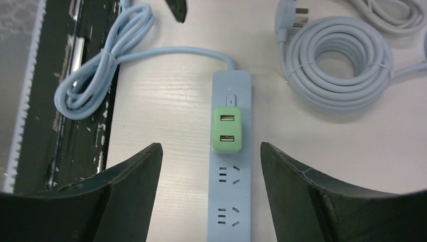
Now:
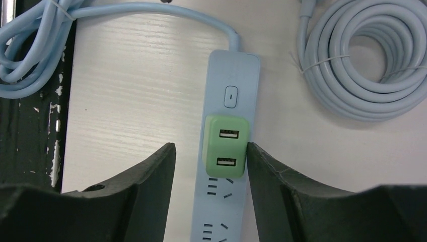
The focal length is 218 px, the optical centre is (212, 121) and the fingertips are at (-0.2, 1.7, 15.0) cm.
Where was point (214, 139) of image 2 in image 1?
[217, 123]
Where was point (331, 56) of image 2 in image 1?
[301, 64]
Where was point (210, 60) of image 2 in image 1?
[213, 77]
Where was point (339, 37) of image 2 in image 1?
[305, 49]
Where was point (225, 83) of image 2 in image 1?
[226, 92]
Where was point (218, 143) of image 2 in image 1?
[220, 125]
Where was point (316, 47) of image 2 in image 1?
[291, 59]
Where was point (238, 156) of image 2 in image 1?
[236, 133]
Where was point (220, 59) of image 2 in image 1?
[220, 76]
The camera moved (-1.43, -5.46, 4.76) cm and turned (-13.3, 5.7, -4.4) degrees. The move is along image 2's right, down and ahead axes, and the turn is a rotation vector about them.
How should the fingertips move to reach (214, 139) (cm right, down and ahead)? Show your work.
Match in image 1: (217, 123)
Lens distortion: small
Corrected for the turn = (217, 123) rotated by (13.3, -5.7, 4.4) degrees = (197, 71)
Parallax in y = 71 - 139 = -68 px
Pixels from centre = 71 - 121 = -50 px
Depth = (focal length * move down - pixels from centre * move ahead) / parallax = (218 * (-5.46) - (-50) * 4.76) / (-68) = (-1190.28 - (-238)) / (-68) = -952.28 / (-68) = 14.0 cm
Right of the camera = (x - centre x) * depth / focal length = (214 - 212) * 14.0 / 218 = 0.1 cm
Down from the camera = (y - centre y) * depth / focal length = (139 - 121) * 14.0 / 218 = 1.2 cm
From the fingertips = (right, down, depth) - fingertips = (0.1, 1.2, 14.0) - (-0.2, 1.7, 15.0) = (0.3, -0.5, -1.0) cm
Is that point where the fingertips would close? maybe
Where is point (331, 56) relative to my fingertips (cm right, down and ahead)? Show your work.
Match in image 1: (301, 64)
Lens distortion: small
Corrected for the turn = (301, 64) rotated by (13.3, -5.7, 4.4) degrees = (289, 16)
Parallax in x = 289 - 331 = -42 px
Pixels from centre = 289 - 212 = 77 px
Depth = (focal length * move right - pixels from centre * move ahead) / parallax = (218 * (-1.43) - 77 * 4.76) / (-42) = (-311.74 - 366.52) / (-42) = -678.26 / (-42) = 16.1 cm
Right of the camera = (x - centre x) * depth / focal length = (331 - 212) * 16.1 / 218 = 8.8 cm
Down from the camera = (y - centre y) * depth / focal length = (56 - 121) * 16.1 / 218 = -4.8 cm
From the fingertips = (right, down, depth) - fingertips = (8.8, -4.8, 16.1) - (-0.2, 1.7, 15.0) = (9.0, -6.5, 1.1) cm
Is that point where the fingertips would close? no
